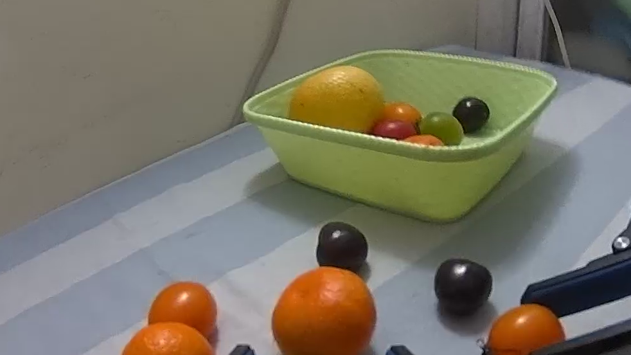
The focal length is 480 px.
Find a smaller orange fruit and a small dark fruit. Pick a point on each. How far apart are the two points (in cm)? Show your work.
Smaller orange fruit: at (186, 302), depth ≈ 19.7 cm
Small dark fruit: at (464, 285), depth ≈ 19.7 cm
Gap across the image ≈ 11.9 cm
Depth gap = 19.7 − 19.7 = 0.0 cm
Total distance = √(gap across the image² + depth gap²) = √(11.9² + 0.0²) = 11.9 cm
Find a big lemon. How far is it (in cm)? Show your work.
Position in the image: (339, 96)
Edges: (295, 88), (383, 104)
Apparent size = √((383 − 295)² + (104 − 88)²) = 89 px
True size ≈ 5.9 cm
Distance from the camera = focal length × true size / apparent size = 480 × 5.9 / 89 = 31.8 cm
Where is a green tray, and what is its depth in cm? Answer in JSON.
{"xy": [428, 183], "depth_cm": 24.0}
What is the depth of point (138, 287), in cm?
24.5
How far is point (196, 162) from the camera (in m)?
0.369
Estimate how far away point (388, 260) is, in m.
0.244
